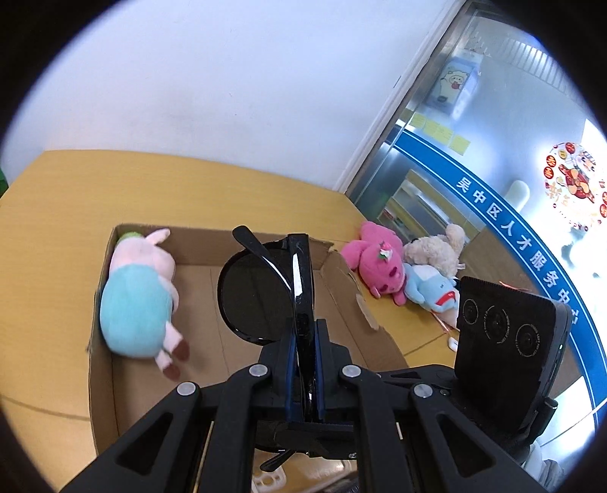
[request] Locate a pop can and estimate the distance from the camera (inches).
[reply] I'd need a view that shows the pop can, and this one doesn't.
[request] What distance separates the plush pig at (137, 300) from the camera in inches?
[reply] The camera sees the plush pig at (137, 300) at a depth of 7.7 inches.
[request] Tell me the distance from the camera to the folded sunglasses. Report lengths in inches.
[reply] The distance between the lens and the folded sunglasses is 4.8 inches.
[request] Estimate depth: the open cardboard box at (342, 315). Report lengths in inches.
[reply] From the look of it, the open cardboard box at (342, 315) is 18.7 inches from the camera.
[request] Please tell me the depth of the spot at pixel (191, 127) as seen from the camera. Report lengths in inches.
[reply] Seen from the camera, the spot at pixel (191, 127) lies at a depth of 24.5 inches.
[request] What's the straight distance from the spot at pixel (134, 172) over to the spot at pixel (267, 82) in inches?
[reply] The direct distance between the spot at pixel (134, 172) and the spot at pixel (267, 82) works out to 20.1 inches.
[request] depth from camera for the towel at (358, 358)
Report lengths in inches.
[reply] I'd need a view that shows the towel, and this one doesn't.
